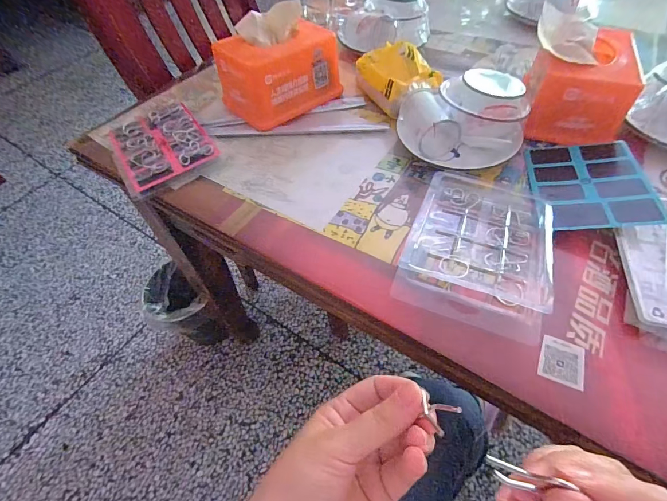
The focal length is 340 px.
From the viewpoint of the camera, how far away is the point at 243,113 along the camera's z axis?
1.642ft

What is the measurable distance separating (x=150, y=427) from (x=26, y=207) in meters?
1.196

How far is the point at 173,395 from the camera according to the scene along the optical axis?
39.77 inches

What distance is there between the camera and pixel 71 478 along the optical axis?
889mm

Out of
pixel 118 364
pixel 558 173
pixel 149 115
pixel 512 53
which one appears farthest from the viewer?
pixel 118 364

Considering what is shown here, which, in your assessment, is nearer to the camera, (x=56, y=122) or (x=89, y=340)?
(x=89, y=340)

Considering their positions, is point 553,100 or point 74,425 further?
point 74,425

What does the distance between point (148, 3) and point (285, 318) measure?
2.780 feet

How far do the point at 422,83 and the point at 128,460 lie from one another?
1.111 metres

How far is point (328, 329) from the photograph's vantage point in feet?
3.564

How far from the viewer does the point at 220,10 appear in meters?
0.715

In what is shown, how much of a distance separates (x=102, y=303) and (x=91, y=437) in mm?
425

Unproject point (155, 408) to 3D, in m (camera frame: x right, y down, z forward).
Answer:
(-0.503, 0.448, 0.986)

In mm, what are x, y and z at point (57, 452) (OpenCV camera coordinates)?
(-720, 529, 918)

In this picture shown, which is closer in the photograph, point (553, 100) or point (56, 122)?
point (553, 100)

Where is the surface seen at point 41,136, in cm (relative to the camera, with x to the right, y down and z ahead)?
(-151.2, -59.2, 184.5)

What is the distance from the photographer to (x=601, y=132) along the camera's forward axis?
16.71 inches

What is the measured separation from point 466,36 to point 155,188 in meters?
0.600

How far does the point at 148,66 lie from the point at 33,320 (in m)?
1.003

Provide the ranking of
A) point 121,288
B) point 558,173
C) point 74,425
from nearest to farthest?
point 558,173 < point 74,425 < point 121,288

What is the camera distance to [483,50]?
0.605 m

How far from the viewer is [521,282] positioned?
0.324m

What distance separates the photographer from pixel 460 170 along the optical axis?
425 mm
